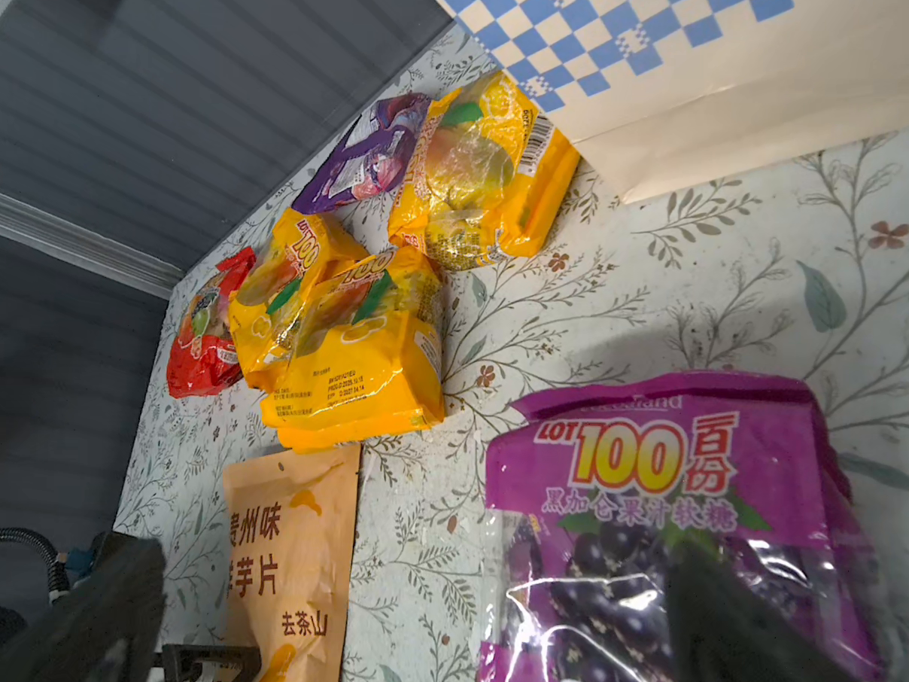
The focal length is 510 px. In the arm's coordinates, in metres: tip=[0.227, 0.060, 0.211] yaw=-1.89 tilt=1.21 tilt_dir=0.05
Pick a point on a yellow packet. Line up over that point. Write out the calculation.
Yellow packet: pixel (492, 165)
Spot straight below the gripper: (737, 604)
Gap right in the image ≈ -0.067 m
Gap up in the image ≈ 0.265 m
Image right, in the arm's axes = (cos(yaw), sin(yaw)) = (cos(-1.89), sin(-1.89)) = (-0.314, -0.949)
Image up, in the arm's axes = (-sin(yaw), cos(yaw)) = (0.949, -0.314)
Move = gap right * image right + gap up * image up = -0.067 * (-0.314, -0.949) + 0.265 * (0.949, -0.314) = (0.273, -0.020) m
Target = tip + move = (0.227, 0.060) + (0.273, -0.020) = (0.500, 0.040) m
Distance to move = sqrt(0.273^2 + (-0.020)^2) = 0.274 m
Lined up before moving (within 0.02 m)? 0.274 >= 0.02, so no
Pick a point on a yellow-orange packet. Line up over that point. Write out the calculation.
Yellow-orange packet: pixel (291, 494)
Spot straight below the gripper: (737, 604)
Gap right in the image ≈ -0.322 m
Gap up in the image ≈ 0.092 m
Image right, in the arm's axes = (cos(yaw), sin(yaw)) = (cos(-1.89), sin(-1.89)) = (-0.314, -0.949)
Image up, in the arm's axes = (-sin(yaw), cos(yaw)) = (0.949, -0.314)
Move = gap right * image right + gap up * image up = -0.322 * (-0.314, -0.949) + 0.092 * (0.949, -0.314) = (0.188, 0.277) m
Target = tip + move = (0.227, 0.060) + (0.188, 0.277) = (0.415, 0.337) m
Distance to move = sqrt(0.188^2 + 0.277^2) = 0.335 m
Lined up before moving (within 0.02 m)? 0.335 >= 0.02, so no
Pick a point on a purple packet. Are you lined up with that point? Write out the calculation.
Purple packet: pixel (366, 162)
Spot straight below the gripper: (737, 604)
Gap right in the image ≈ -0.189 m
Gap up in the image ≈ 0.342 m
Image right, in the arm's axes = (cos(yaw), sin(yaw)) = (cos(-1.89), sin(-1.89)) = (-0.314, -0.949)
Image up, in the arm's axes = (-sin(yaw), cos(yaw)) = (0.949, -0.314)
Move = gap right * image right + gap up * image up = -0.189 * (-0.314, -0.949) + 0.342 * (0.949, -0.314) = (0.384, 0.072) m
Target = tip + move = (0.227, 0.060) + (0.384, 0.072) = (0.611, 0.132) m
Distance to move = sqrt(0.384^2 + 0.072^2) = 0.391 m
Lined up (within 0.02 m)? 0.391 >= 0.02, so no
